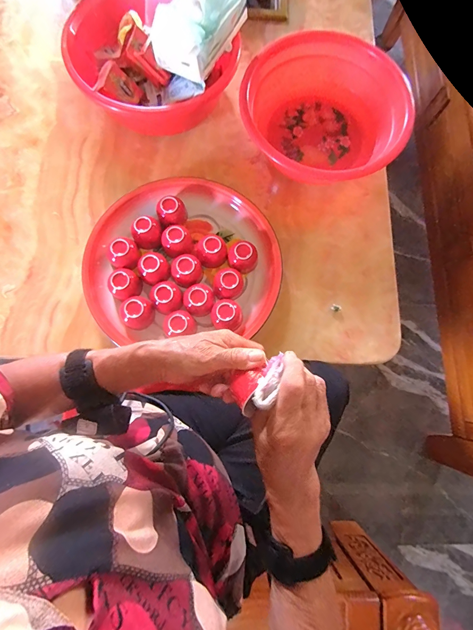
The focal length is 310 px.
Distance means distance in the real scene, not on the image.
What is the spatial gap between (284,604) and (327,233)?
0.543 metres

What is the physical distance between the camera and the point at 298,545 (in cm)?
29.2

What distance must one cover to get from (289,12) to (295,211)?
1.648ft

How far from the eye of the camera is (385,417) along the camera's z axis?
1089 millimetres

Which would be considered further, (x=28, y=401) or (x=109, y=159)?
(x=109, y=159)

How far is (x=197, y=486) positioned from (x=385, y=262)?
50.1cm

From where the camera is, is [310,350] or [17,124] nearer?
[310,350]

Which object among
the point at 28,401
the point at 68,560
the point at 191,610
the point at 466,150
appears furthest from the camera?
the point at 466,150

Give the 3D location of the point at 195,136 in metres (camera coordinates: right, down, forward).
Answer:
(-0.083, -0.358, 0.628)

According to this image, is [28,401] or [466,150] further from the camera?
[466,150]

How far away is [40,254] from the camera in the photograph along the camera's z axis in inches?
22.46

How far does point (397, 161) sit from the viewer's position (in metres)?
1.243

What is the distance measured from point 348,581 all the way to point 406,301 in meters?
0.943

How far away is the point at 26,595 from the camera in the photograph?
15.7 cm

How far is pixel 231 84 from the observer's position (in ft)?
2.153

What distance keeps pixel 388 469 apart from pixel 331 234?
88.9 centimetres

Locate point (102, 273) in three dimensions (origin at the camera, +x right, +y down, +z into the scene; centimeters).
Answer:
(-24.1, -7.4, 56.4)

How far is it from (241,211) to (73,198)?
1.045 ft

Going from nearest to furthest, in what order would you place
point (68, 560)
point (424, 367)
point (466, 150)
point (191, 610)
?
point (68, 560) → point (191, 610) → point (466, 150) → point (424, 367)

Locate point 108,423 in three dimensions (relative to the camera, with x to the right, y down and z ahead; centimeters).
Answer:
(-13.6, 11.6, 33.3)

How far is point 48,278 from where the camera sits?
567 millimetres

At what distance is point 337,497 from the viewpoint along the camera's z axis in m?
1.017

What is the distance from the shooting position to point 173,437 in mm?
405
